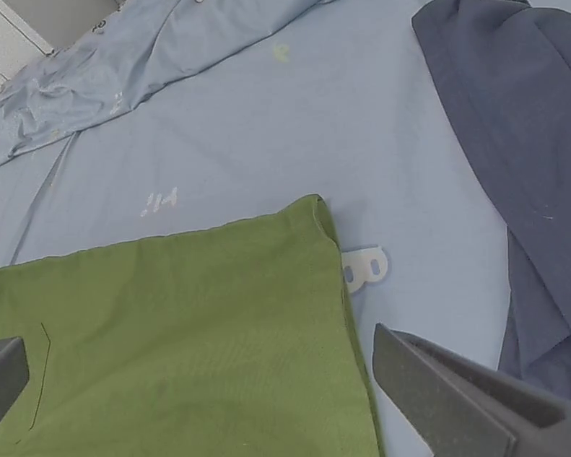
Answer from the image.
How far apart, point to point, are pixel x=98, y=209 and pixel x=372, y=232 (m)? About 0.349 m
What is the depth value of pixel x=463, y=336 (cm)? About 21.7 cm
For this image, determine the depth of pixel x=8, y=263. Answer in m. About 0.492 m
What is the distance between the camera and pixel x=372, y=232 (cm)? About 27.3 cm
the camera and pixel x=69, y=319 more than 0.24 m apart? Yes
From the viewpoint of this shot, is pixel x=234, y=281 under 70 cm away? Yes
